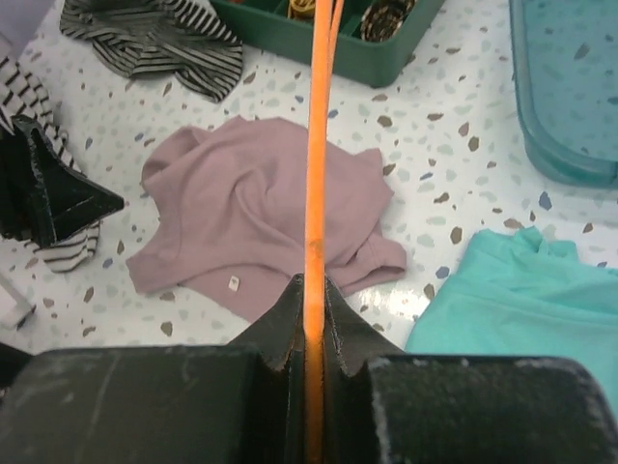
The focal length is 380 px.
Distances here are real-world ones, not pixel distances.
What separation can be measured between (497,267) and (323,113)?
0.322 metres

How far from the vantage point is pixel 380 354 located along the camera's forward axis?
0.074m

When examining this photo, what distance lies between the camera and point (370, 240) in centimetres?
41.2

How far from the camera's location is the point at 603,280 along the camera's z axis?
1.080 feet

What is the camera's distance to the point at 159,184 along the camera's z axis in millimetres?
458

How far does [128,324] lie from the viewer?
0.463 m

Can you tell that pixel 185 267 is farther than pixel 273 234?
Yes

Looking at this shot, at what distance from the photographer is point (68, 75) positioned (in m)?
0.648

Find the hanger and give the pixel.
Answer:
(318, 145)

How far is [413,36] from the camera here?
476mm

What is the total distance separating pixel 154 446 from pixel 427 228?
424 millimetres

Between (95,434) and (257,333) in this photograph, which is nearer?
(95,434)

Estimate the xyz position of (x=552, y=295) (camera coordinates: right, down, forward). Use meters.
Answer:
(0.215, 0.052, 0.343)

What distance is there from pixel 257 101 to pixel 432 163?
10.33 inches

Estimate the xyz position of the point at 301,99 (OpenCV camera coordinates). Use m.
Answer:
(-0.021, -0.193, 0.527)

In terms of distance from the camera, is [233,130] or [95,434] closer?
[95,434]

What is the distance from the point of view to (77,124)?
1.973 ft

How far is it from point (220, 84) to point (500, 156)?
0.398 metres
